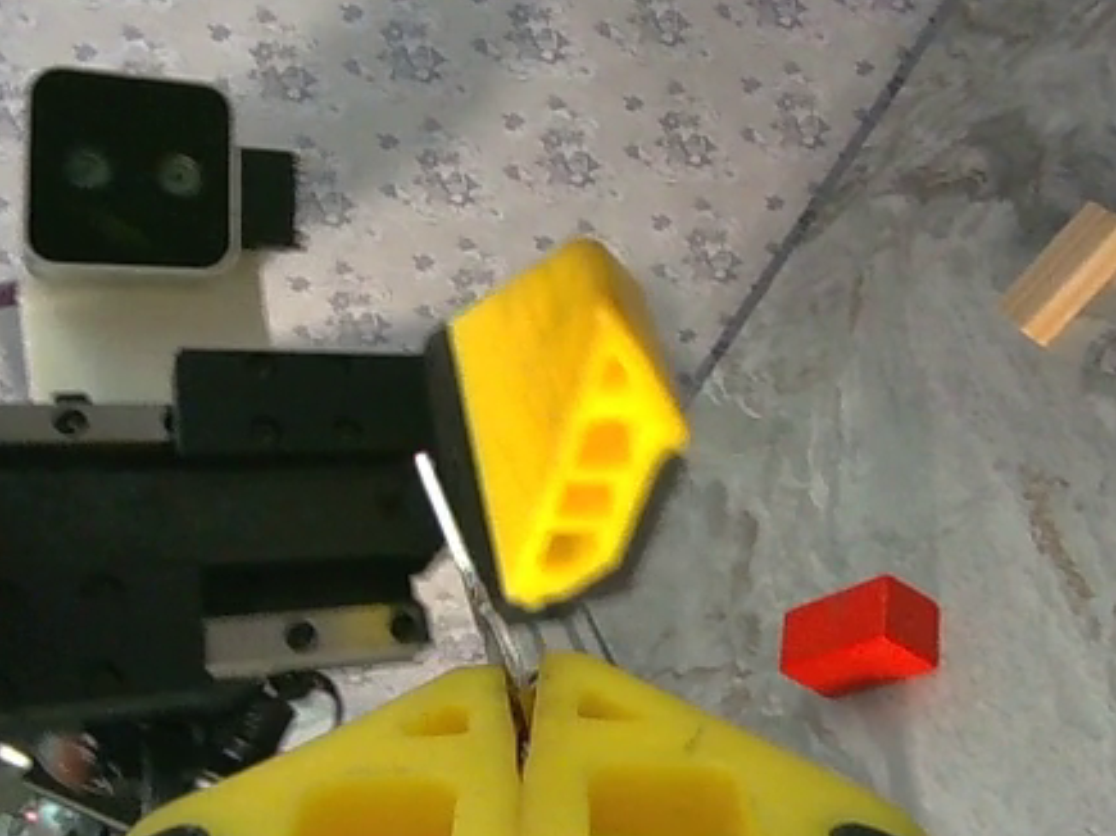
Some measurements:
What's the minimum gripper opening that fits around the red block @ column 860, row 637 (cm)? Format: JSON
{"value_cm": 4.0}

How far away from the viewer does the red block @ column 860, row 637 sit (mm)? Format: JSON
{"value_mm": 393}

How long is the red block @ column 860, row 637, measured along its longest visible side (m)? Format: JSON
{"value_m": 0.067}

